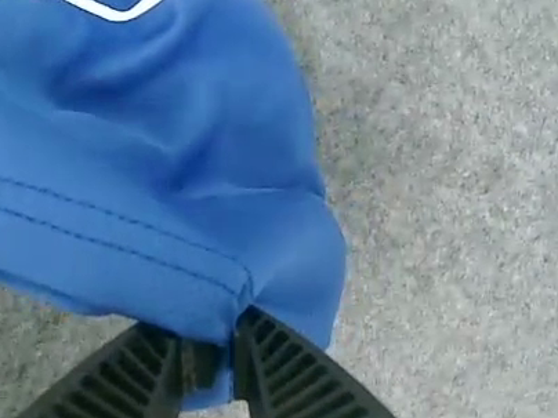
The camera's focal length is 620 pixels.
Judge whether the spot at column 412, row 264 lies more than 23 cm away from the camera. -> Yep
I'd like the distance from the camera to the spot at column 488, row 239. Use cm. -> 33.5 cm, roughly.
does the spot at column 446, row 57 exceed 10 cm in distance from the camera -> Yep
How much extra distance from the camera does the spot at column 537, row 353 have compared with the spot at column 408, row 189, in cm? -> The spot at column 537, row 353 is farther by 4.8 cm.
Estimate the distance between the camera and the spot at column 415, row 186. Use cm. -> Its depth is about 31.2 cm.
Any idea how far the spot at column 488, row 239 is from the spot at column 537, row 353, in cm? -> 7.9 cm or so.
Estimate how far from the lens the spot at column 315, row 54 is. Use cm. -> Close to 28.2 cm.
